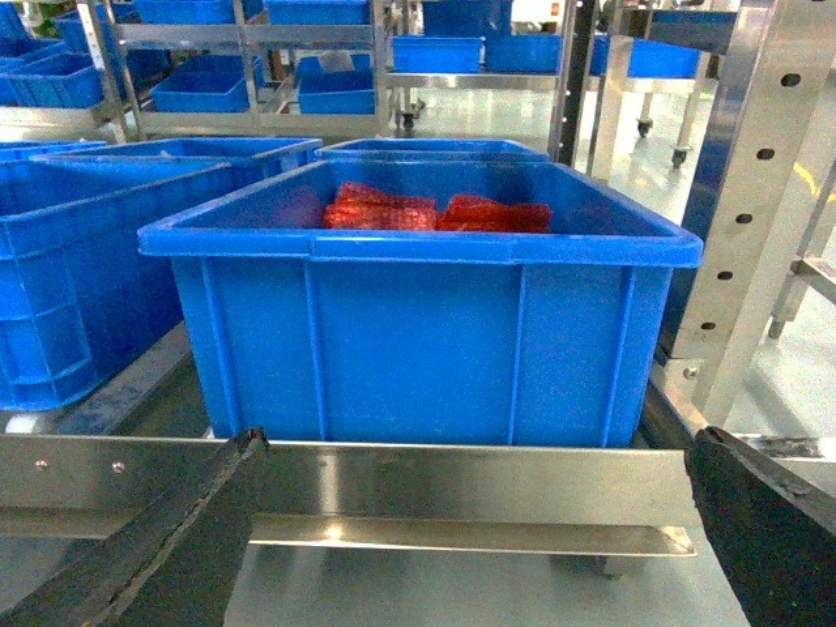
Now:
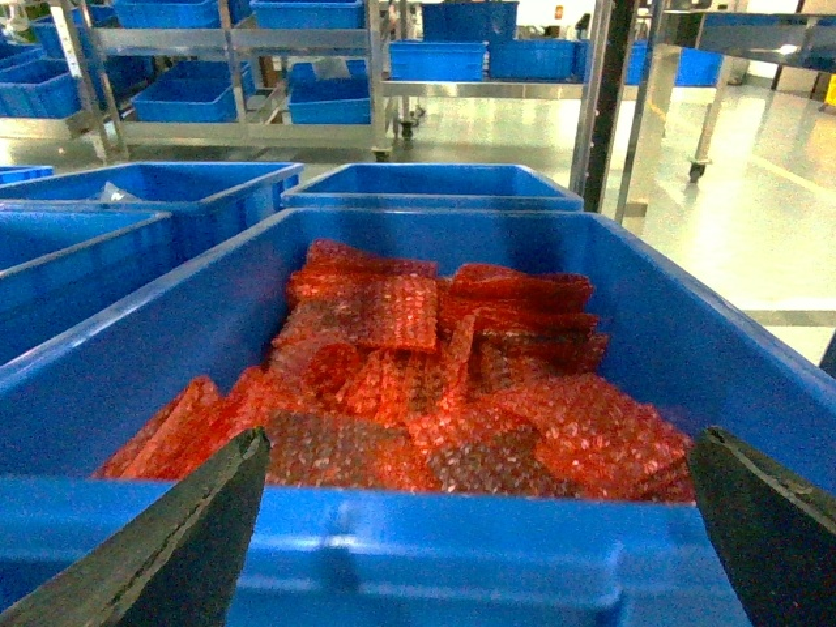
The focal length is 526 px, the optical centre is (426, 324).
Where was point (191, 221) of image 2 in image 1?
[243, 171]
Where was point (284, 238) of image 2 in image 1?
[318, 180]
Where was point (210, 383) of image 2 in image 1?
hidden
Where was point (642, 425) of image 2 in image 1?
hidden
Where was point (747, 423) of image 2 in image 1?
hidden
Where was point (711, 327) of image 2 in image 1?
[607, 204]
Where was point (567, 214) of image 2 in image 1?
[535, 164]
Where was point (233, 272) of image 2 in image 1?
[292, 191]
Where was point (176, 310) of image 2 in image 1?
[264, 203]
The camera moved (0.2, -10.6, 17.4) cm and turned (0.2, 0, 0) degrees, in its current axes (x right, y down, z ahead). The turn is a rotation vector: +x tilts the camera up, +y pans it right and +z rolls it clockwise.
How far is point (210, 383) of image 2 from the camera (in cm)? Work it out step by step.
In image 1: hidden, so can't triangulate
Depth ~ 33.3 cm
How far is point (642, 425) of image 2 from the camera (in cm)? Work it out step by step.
In image 1: hidden, so can't triangulate
Depth ~ 30.4 cm
